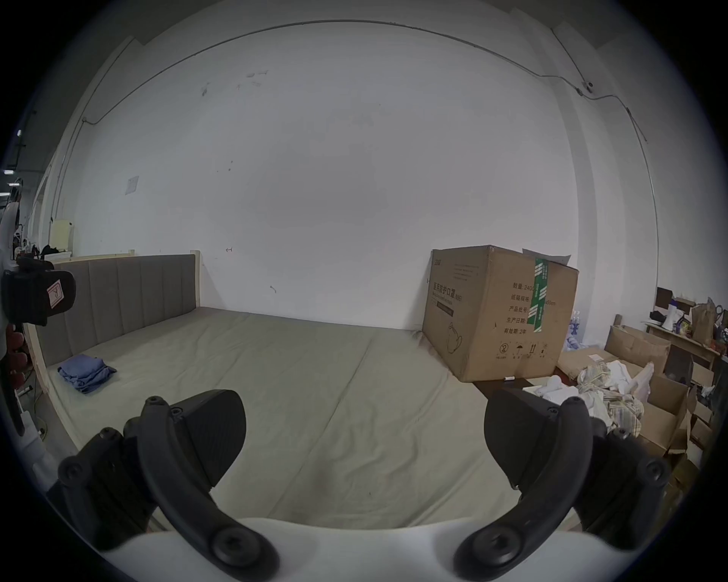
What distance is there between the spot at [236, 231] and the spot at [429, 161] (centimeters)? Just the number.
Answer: 128.9
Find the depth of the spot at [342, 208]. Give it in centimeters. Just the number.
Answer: 118.7
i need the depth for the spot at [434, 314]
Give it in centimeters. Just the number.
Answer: 110.2
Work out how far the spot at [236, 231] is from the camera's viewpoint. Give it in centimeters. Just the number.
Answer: 118.3
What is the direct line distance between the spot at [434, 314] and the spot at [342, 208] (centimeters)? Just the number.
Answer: 78.5
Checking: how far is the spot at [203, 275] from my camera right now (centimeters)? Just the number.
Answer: 121.0
